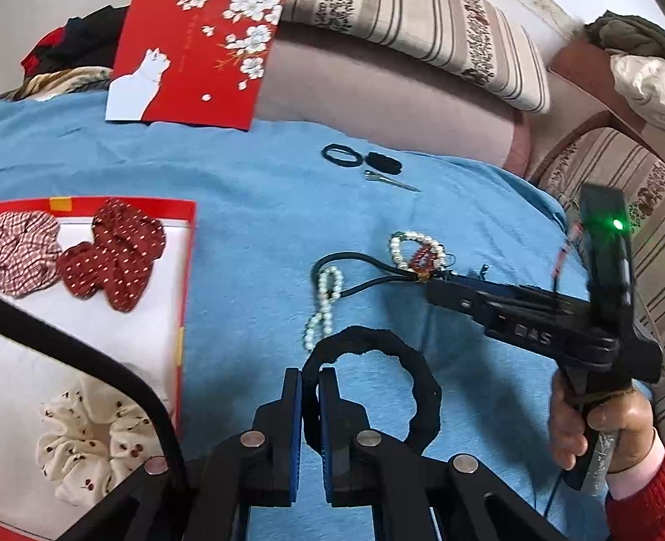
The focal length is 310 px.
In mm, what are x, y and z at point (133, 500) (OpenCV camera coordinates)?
(-43, 50, 43)

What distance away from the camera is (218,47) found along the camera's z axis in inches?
12.90

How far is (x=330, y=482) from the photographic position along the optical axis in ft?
0.200

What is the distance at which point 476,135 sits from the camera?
552 mm

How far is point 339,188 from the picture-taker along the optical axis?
0.352 metres

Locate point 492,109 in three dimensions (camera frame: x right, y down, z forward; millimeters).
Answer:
(338, -343, 527)

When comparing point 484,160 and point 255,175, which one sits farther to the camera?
point 484,160

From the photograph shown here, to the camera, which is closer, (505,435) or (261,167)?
(505,435)

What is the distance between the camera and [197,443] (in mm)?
143

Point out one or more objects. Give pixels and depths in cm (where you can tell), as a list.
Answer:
- thin black hair tie [343, 154]
- red dotted scrunchie [116, 258]: 17.2 cm
- blue cloth [262, 222]: 27.8 cm
- checked scrunchie [23, 258]
- slim metal hairpin [385, 179]: 39.9 cm
- black ruffled fabric hair ring [378, 388]

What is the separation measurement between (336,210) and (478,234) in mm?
206

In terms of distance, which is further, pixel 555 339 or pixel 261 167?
pixel 261 167

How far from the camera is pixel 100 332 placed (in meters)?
0.159

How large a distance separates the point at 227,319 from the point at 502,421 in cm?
24.0

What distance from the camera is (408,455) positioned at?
67 millimetres

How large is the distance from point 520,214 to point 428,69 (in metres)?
0.317

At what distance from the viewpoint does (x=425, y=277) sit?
28.4 cm

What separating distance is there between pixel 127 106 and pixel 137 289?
0.345m
